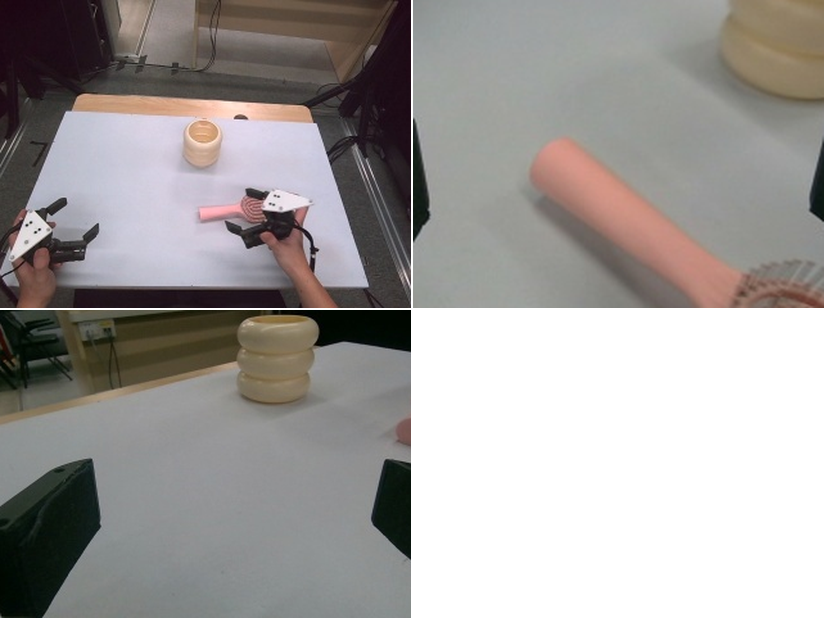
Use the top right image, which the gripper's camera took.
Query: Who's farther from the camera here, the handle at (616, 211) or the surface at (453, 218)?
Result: The surface at (453, 218) is deeper.
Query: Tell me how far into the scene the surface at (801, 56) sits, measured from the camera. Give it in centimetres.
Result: Depth: 23.8cm.
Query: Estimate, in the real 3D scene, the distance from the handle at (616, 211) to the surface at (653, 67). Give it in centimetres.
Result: That's roughly 14.9cm.
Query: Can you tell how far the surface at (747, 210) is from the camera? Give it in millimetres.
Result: It's about 201mm away.
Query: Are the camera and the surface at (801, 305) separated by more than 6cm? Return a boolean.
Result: true
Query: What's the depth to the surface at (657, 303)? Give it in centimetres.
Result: About 16.8cm.
